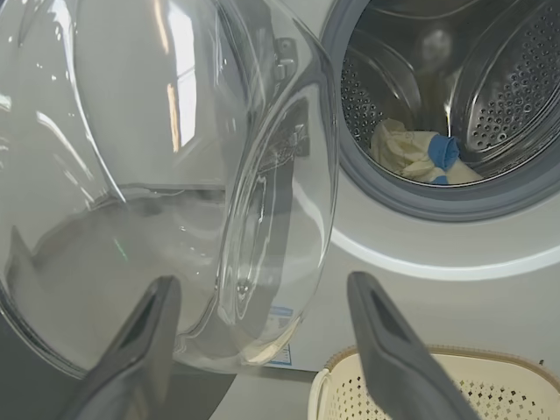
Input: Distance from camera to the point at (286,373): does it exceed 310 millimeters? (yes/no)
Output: Yes.
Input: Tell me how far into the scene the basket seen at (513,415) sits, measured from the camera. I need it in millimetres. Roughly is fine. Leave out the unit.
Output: 483
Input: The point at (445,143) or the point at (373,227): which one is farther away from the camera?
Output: point at (445,143)
